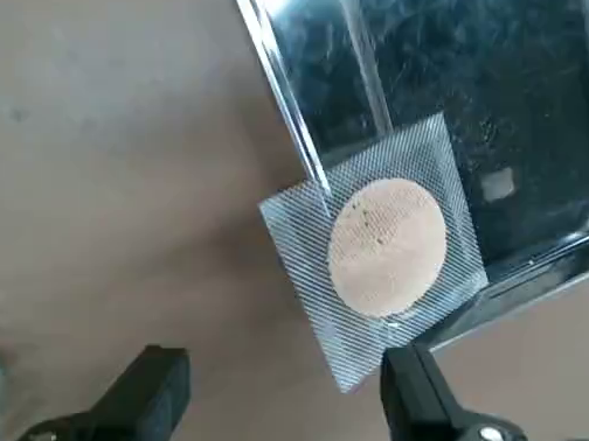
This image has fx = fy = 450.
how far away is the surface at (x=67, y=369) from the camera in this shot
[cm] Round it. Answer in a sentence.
Along the camera's viewing axis, the surface at (x=67, y=369) is 27 centimeters out.
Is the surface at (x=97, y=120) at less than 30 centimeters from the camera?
Yes.
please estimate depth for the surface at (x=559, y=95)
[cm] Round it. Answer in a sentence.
The surface at (x=559, y=95) lies at roughly 27 centimeters from the camera.
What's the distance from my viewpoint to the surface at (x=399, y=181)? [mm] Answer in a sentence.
Looking through the camera, the surface at (x=399, y=181) is about 261 millimeters away.
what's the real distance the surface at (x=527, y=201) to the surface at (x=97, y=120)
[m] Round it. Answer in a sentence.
A straight line from the surface at (x=527, y=201) to the surface at (x=97, y=120) would be 0.26 meters long.
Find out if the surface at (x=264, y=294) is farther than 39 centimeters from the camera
No.
